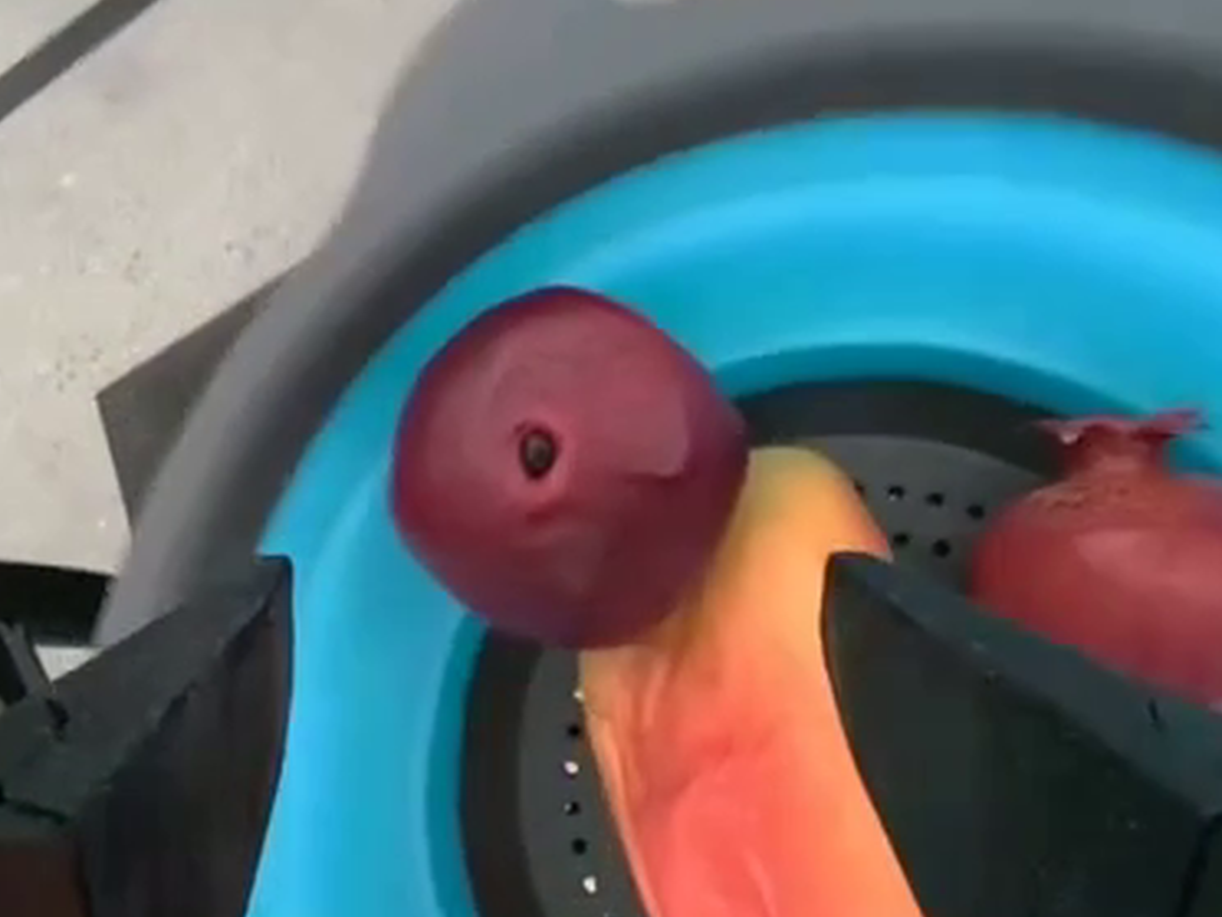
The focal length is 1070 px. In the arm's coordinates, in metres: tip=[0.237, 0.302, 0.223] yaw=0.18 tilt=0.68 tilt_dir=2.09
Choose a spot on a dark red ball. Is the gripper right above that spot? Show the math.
Dark red ball: pixel (566, 461)
Spot straight below the gripper: (583, 608)
Gap right in the picture ~ 0.001 m
Gap up in the picture ~ 0.015 m
Picture right, in the arm's axes = (cos(yaw), sin(yaw)) = (cos(0.18), sin(0.18)) = (0.984, 0.179)
Picture up, in the arm's axes = (-sin(yaw), cos(yaw)) = (-0.179, 0.984)
Move = gap right * picture right + gap up * picture up = 0.001 * (0.984, 0.179) + 0.015 * (-0.179, 0.984) = (-0.002, 0.015) m
New position = tip + move = (0.237, 0.302) + (-0.002, 0.015) = (0.235, 0.317) m
Distance to move = sqrt((-0.002)**2 + 0.015**2) = 0.015 m
Lined up (within 0.02 m)? 0.015 < 0.02, so yes
